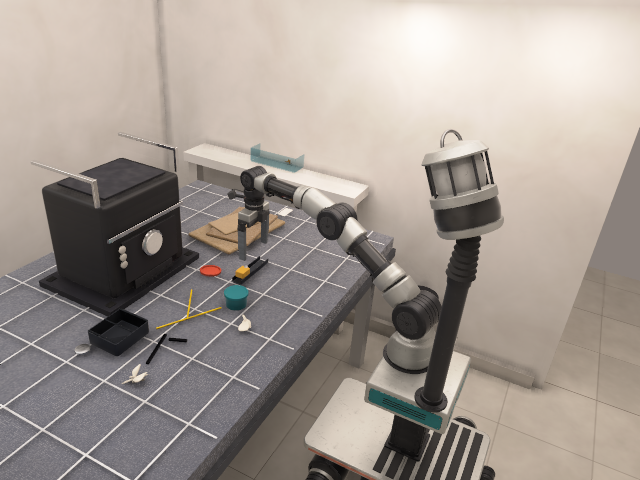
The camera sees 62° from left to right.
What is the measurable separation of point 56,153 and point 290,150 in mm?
1100

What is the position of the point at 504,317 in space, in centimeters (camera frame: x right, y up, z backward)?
(88.9, -37.4, -255.9)

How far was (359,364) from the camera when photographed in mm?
2653

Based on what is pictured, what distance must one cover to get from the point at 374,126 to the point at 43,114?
1.472 metres

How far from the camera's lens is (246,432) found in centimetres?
146.2

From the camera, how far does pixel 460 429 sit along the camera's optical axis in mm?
1817

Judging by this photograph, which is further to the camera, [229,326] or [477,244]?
[229,326]

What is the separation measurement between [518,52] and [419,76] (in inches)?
15.98

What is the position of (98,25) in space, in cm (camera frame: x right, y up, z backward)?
(-102.3, 99.1, -245.2)

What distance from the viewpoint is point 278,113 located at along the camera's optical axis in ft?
8.761

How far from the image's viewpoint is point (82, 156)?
2.579m

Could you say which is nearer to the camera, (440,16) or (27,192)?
(440,16)

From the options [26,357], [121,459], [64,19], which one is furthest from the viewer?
[64,19]

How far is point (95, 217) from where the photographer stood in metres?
1.652

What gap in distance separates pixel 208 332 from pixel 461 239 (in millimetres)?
915

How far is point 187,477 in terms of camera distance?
126.1 cm

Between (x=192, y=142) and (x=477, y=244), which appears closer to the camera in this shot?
(x=477, y=244)

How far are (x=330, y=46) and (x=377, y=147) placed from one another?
0.503 m

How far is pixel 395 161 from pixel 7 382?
69.30 inches

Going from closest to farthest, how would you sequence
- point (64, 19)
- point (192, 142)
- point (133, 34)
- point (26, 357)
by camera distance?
point (26, 357) → point (64, 19) → point (133, 34) → point (192, 142)

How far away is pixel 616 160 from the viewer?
6.762 ft

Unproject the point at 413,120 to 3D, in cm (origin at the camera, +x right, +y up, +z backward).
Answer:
(41.7, 53.3, -236.6)

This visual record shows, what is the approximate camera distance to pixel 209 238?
2212 mm
